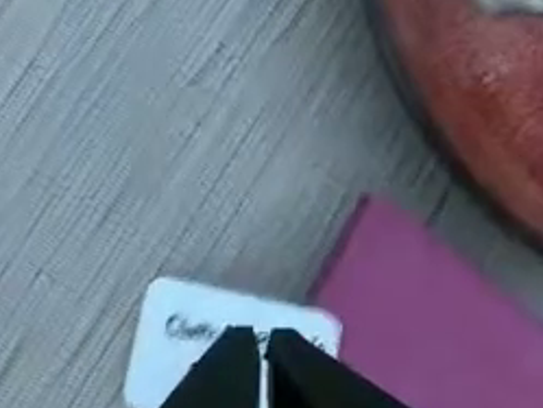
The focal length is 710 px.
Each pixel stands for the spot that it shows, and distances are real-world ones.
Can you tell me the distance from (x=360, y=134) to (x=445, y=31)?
0.04m

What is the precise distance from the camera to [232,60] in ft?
0.66

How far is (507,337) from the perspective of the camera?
211 millimetres

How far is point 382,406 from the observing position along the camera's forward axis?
77 mm

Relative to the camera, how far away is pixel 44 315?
175 millimetres

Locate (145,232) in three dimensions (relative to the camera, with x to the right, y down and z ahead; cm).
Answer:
(-3.4, 0.8, 18.6)

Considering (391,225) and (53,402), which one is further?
(391,225)

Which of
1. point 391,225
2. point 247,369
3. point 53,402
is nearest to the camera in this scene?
point 247,369

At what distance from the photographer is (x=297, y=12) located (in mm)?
207

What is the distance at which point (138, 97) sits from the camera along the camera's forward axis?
7.47 inches

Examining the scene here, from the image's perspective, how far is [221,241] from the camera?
0.19 m

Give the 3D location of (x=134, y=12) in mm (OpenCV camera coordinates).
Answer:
(-38, -52, 192)

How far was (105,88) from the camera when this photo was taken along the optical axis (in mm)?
187

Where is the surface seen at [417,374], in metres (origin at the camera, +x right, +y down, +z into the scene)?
(0.040, 0.048, 0.200)

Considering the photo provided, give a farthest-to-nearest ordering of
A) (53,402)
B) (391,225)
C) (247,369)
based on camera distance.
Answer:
(391,225) → (53,402) → (247,369)

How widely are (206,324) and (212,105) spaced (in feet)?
0.20

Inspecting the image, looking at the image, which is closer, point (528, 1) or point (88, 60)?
point (88, 60)

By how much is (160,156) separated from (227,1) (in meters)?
0.05

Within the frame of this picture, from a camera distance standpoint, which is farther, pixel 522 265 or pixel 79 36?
pixel 522 265

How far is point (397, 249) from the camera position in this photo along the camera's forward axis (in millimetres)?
200
